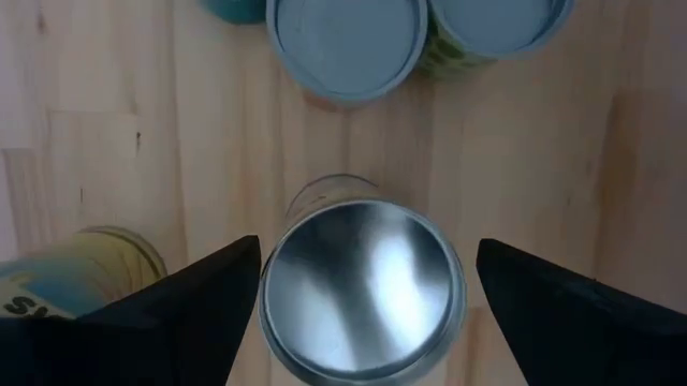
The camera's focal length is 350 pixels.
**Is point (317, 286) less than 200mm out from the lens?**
yes

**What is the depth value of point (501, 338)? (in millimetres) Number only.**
222

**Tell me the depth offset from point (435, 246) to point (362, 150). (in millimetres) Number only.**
90

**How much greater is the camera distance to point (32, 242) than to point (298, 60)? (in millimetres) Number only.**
49

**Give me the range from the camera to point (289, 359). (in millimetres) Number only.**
108

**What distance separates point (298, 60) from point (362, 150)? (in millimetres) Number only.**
71

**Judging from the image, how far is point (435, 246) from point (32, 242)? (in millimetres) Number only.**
211

